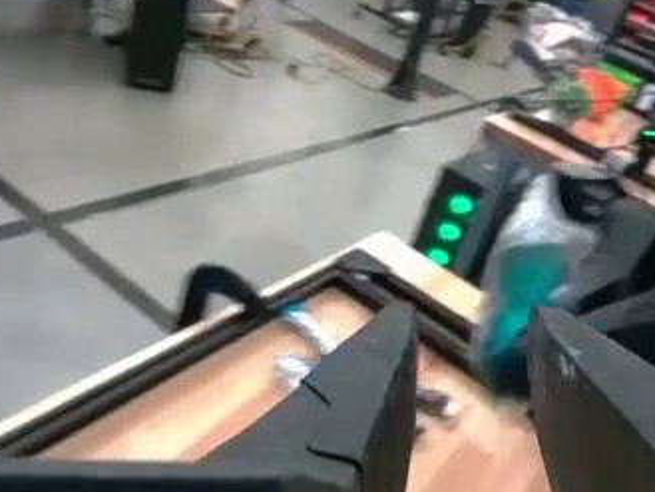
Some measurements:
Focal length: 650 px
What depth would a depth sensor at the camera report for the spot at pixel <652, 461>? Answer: It's roughly 0.2 feet from the lens.
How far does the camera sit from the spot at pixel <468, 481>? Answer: I'd say 2.0 feet.
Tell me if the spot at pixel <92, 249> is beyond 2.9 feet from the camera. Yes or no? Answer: yes
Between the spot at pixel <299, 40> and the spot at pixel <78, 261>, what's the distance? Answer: I'd say 11.1 feet.
